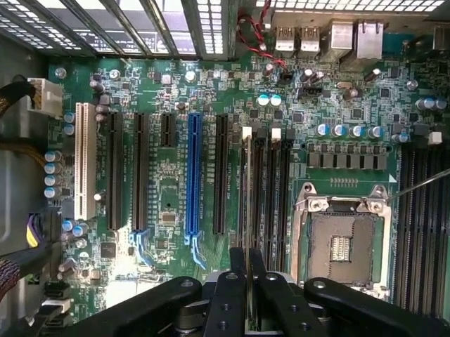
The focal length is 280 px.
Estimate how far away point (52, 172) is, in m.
0.205
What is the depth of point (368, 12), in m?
0.173
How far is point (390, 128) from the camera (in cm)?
21.2
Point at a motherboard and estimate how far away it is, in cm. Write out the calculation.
Location: (190, 161)
Edge pixels: (45, 191), (399, 180)
Size in pixels = √((399 − 45)² + (191 − 180)²) = 354 px
True size ≈ 27.0 cm
Distance from the camera = focal length × true size ÷ size in pixels = 280 × 27.0 ÷ 354 = 21.4 cm
